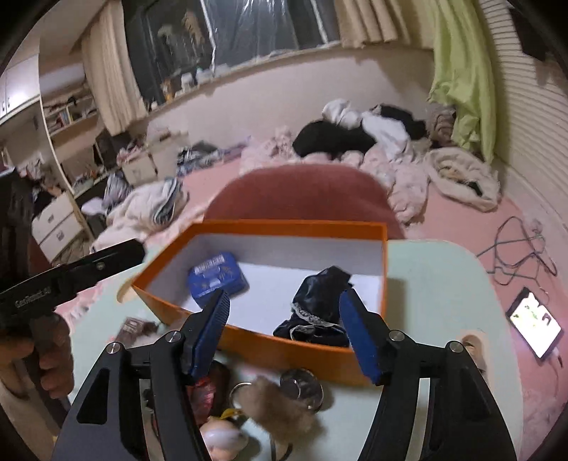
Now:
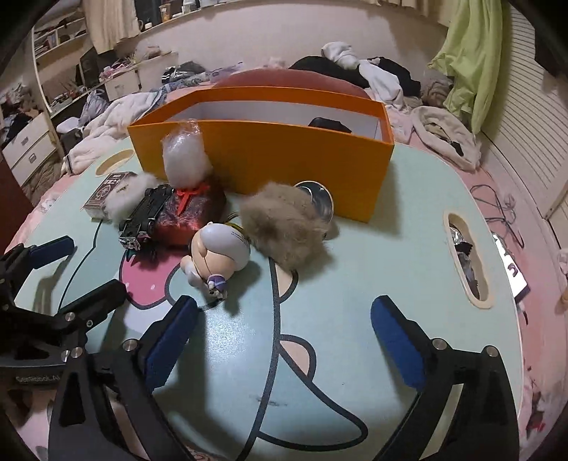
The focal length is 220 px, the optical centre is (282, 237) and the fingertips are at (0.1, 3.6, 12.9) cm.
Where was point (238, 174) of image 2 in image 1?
[241, 350]
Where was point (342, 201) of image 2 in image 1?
[336, 371]
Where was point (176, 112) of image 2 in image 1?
[178, 250]
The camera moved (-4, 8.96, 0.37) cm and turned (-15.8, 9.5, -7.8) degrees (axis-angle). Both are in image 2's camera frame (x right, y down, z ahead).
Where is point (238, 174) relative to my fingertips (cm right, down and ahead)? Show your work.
Match in image 1: (241, 350)
Lens distortion: too large to triangulate
Depth by eye: about 16.1 cm
Right of the camera: about -3.4 cm
Down from the camera: about -4.9 cm
From the fingertips = (right, down, depth) - fingertips = (-3.4, -4.9, 16.1) - (0.1, 3.6, 12.9) = (-3.5, -8.5, 3.2) cm
Between the fingers? no
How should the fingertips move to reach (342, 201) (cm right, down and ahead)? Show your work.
Match in image 1: (336, 371)
Lens distortion: too large to triangulate
Depth by eye: about 15.2 cm
Right of the camera: about 4.3 cm
Down from the camera: about -2.6 cm
From the fingertips = (right, down, depth) - fingertips = (4.3, -2.6, 15.2) - (0.1, 3.6, 12.9) = (4.2, -6.2, 2.3) cm
Between the fingers? no
